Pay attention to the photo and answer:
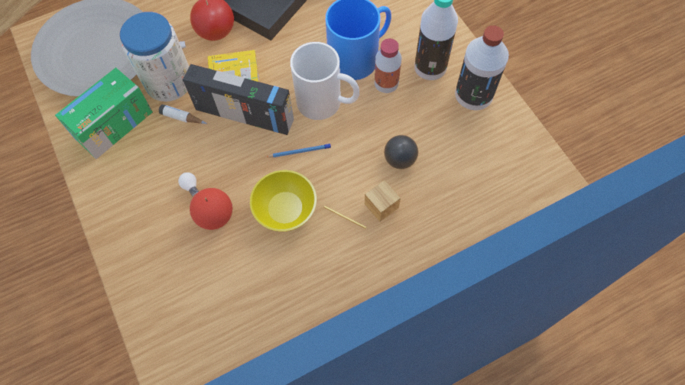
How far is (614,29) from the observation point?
191.7cm

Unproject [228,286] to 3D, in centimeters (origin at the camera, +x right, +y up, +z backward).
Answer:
(-17.6, -14.5, -93.6)

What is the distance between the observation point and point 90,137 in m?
0.985

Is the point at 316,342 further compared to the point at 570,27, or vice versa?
the point at 570,27

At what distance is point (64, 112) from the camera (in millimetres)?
980

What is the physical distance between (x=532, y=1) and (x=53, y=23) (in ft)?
4.806

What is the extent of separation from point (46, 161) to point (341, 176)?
44.68 inches

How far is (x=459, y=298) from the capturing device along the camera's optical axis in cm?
35.4

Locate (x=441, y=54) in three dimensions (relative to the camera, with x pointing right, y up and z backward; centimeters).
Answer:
(16.8, 23.4, -102.3)

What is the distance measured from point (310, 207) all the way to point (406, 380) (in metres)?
0.368

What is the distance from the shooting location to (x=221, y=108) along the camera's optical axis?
3.385ft

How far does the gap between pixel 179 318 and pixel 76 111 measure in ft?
1.244

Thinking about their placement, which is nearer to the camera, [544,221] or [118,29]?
[544,221]

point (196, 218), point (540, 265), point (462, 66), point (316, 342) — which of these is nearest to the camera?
point (316, 342)

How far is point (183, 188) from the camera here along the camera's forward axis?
991mm

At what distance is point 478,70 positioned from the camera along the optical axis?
96.3 centimetres

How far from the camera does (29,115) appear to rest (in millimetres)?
1818
